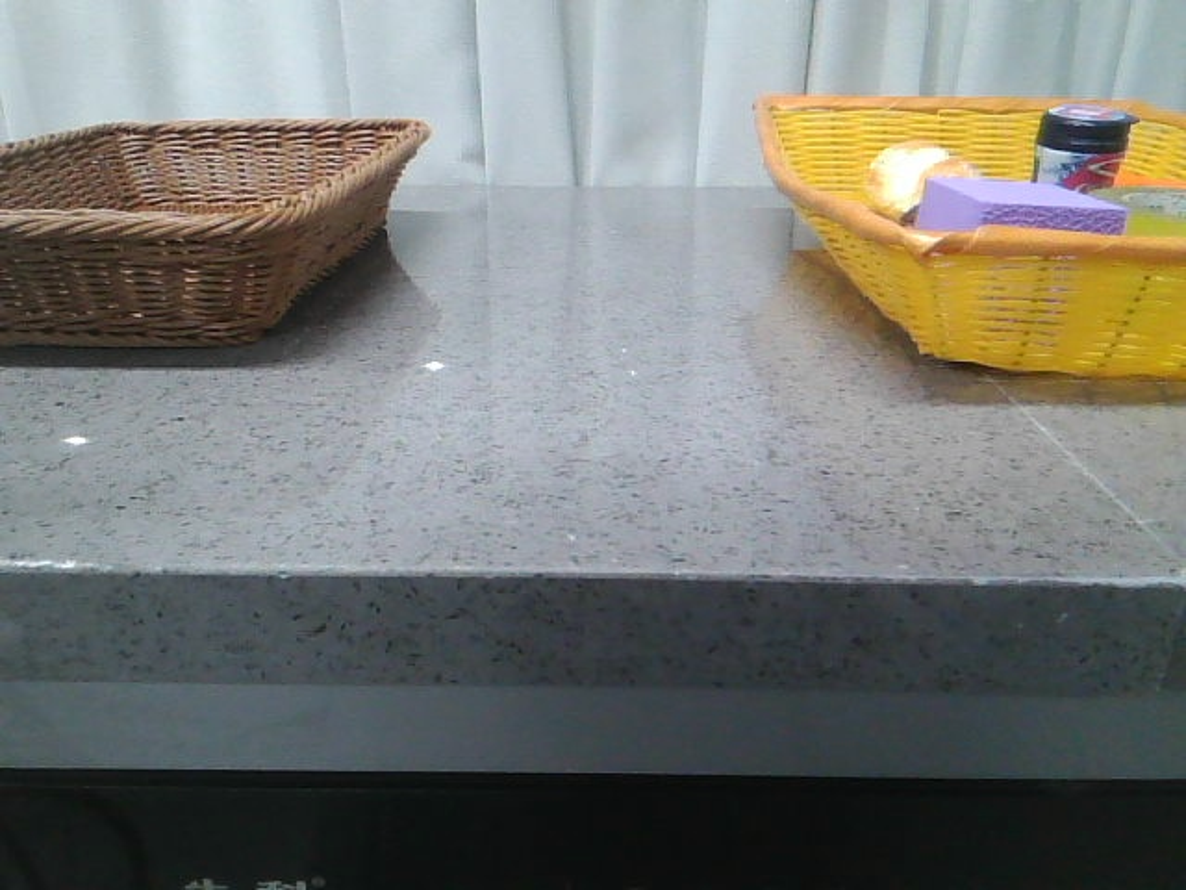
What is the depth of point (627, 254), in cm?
86.1
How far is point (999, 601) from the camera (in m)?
0.250
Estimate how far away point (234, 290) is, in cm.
38.9
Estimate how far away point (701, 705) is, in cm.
29.1
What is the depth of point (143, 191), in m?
0.660
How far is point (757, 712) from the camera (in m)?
0.292
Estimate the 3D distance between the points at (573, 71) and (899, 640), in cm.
70.8
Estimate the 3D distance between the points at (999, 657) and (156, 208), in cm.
63.6
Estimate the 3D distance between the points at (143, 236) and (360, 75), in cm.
50.3
